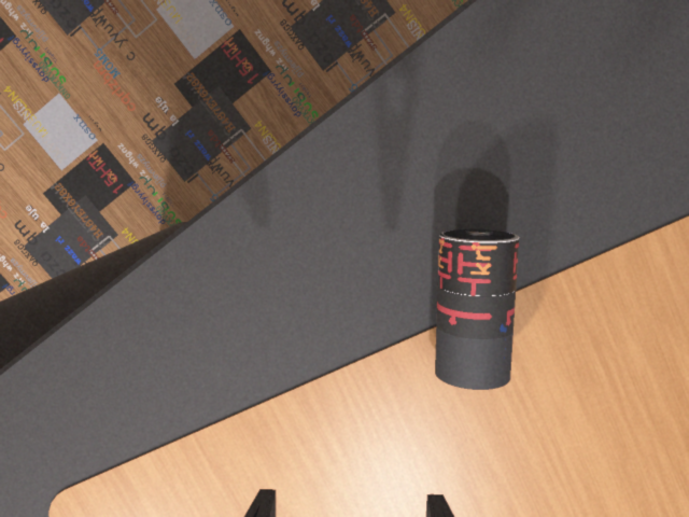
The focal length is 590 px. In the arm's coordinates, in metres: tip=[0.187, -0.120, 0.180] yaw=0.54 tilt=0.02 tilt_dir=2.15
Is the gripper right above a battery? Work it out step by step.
Battery: pixel (476, 307)
Where the gripper would land: (354, 380)
Error right in the image ≈ 0.039 m
Error up in the image ≈ 0.037 m
Image right, in the arm's axes = (cos(yaw), sin(yaw)) = (cos(0.54), sin(0.54)) = (0.858, 0.514)
Image up, in the arm's axes = (-sin(yaw), cos(yaw)) = (-0.514, 0.858)
Move = error right × image right + error up × image up = 0.039 × (0.858, 0.514) + 0.037 × (-0.514, 0.858) = (0.014, 0.052) m
Target = tip + move = (0.187, -0.120) + (0.014, 0.052) = (0.201, -0.068) m
Distance to move = √(0.014² + 0.052²) = 0.054 m
Lined up (within 0.02 m)? 0.054 ≥ 0.02, so no
